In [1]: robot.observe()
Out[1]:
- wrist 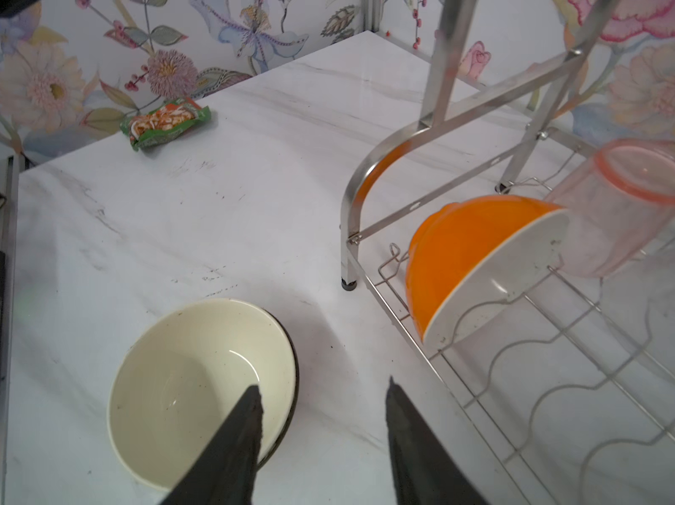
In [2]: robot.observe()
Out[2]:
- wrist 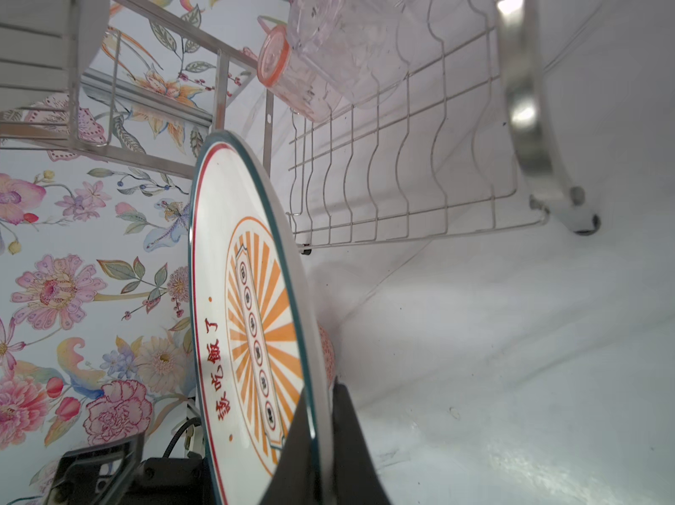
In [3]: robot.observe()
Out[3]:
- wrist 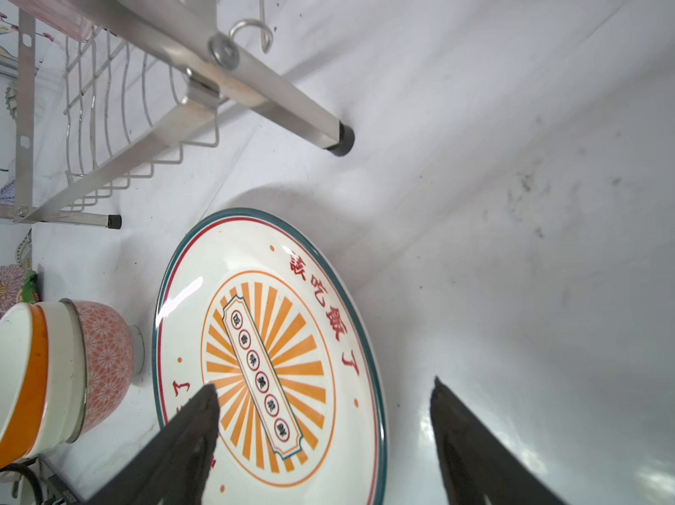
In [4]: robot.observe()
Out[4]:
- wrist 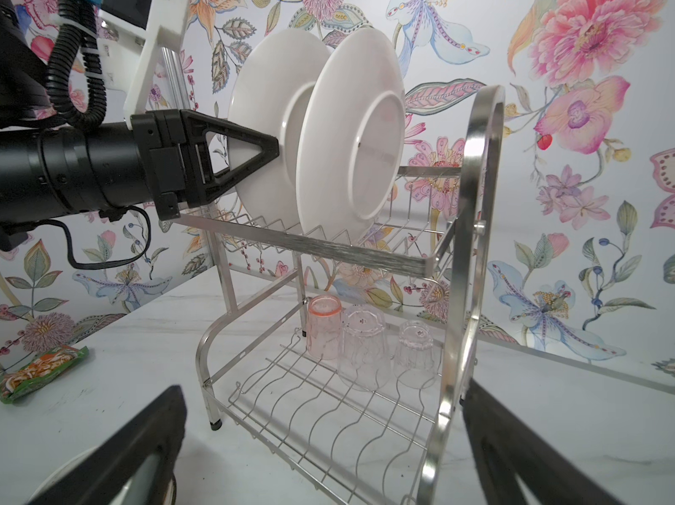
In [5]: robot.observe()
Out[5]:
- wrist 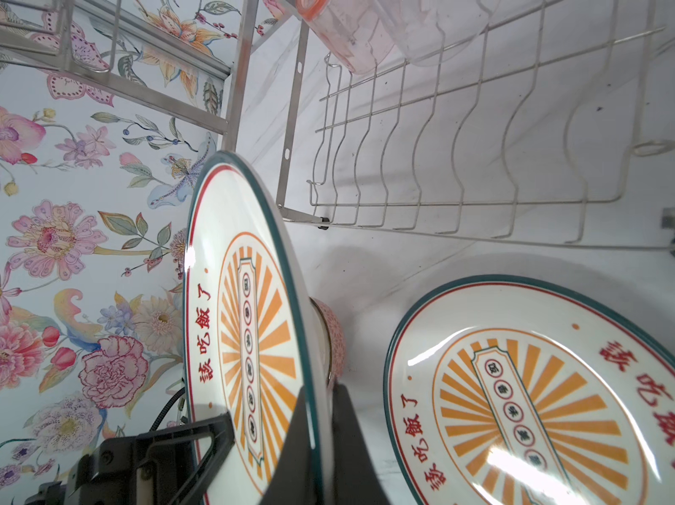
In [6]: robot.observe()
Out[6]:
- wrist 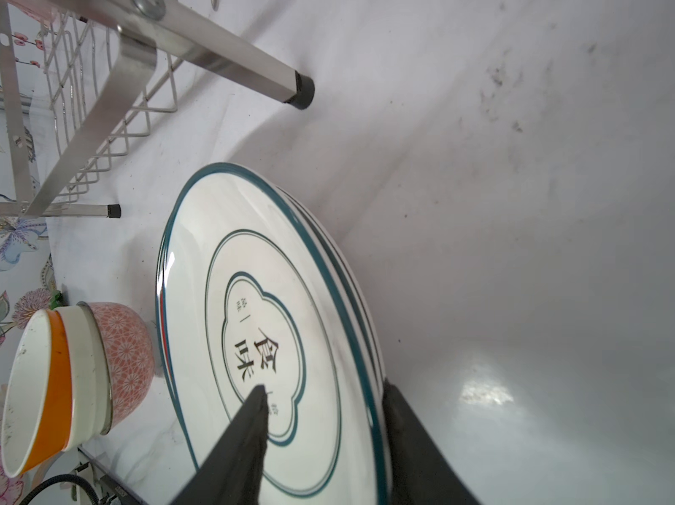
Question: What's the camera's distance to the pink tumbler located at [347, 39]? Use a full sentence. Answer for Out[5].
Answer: Along the camera's viewing axis, the pink tumbler located at [347, 39] is 24.4cm out.

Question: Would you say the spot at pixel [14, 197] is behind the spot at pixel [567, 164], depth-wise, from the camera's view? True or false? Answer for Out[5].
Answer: true

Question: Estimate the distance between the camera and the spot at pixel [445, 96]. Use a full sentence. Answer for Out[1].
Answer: The photo places the spot at pixel [445, 96] at a depth of 18.1cm.

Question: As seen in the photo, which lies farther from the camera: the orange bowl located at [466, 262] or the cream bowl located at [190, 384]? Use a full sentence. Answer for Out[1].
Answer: Looking at the orange bowl located at [466, 262] and the cream bowl located at [190, 384], the one further back is the cream bowl.

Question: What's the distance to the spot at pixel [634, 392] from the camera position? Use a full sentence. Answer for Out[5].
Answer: The camera is separated from the spot at pixel [634, 392] by 17.7cm.

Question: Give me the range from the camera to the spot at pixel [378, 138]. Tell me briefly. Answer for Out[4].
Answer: The depth of the spot at pixel [378, 138] is 26.2cm.

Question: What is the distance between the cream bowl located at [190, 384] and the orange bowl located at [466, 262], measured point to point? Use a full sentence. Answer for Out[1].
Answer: Measured point to point, the cream bowl located at [190, 384] and the orange bowl located at [466, 262] are 22.6cm apart.

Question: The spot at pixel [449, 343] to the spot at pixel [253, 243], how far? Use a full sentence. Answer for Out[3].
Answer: The Euclidean distance from the spot at pixel [449, 343] to the spot at pixel [253, 243] measures 11.8cm.

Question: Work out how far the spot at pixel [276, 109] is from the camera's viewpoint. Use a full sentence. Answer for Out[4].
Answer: The spot at pixel [276, 109] appears at a camera distance of 24.5cm.

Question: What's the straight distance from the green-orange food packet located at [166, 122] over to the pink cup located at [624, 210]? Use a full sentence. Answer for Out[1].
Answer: From the green-orange food packet located at [166, 122] to the pink cup located at [624, 210] it is 54.2cm.

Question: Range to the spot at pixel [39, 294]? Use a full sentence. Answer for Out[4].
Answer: The photo places the spot at pixel [39, 294] at a depth of 59.6cm.

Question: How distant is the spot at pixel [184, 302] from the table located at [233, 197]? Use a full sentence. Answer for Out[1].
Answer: The 3D distance between the table located at [233, 197] and the spot at pixel [184, 302] comes to 14.5cm.

